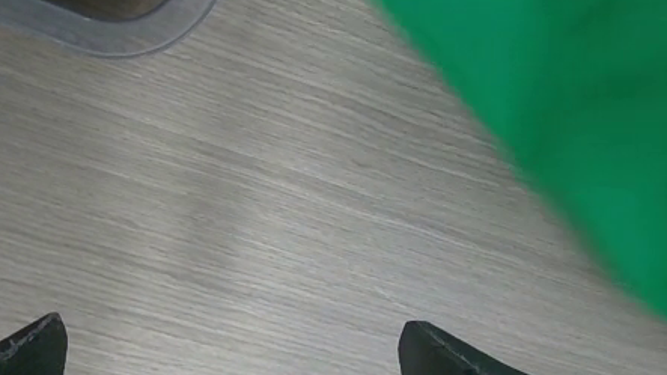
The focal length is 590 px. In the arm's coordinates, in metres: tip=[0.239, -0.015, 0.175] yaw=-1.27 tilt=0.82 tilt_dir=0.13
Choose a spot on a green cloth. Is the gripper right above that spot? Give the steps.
Green cloth: pixel (572, 12)
Where the gripper would land: (183, 270)
Error right in the picture ~ 0.195 m
Error up in the picture ~ 0.133 m
Picture right, in the arm's axes = (cos(yaw), sin(yaw)) = (cos(-1.27), sin(-1.27)) = (0.296, -0.955)
Picture up, in the arm's axes = (-sin(yaw), cos(yaw)) = (0.955, 0.296)
Move = error right * picture right + error up * picture up = 0.195 * (0.296, -0.955) + 0.133 * (0.955, 0.296) = (0.185, -0.147) m
Target = tip + move = (0.239, -0.015) + (0.185, -0.147) = (0.424, -0.162) m
Distance to move = sqrt(0.185**2 + (-0.147)**2) = 0.236 m
Lined up (within 0.02 m)? 0.236 >= 0.02, so no
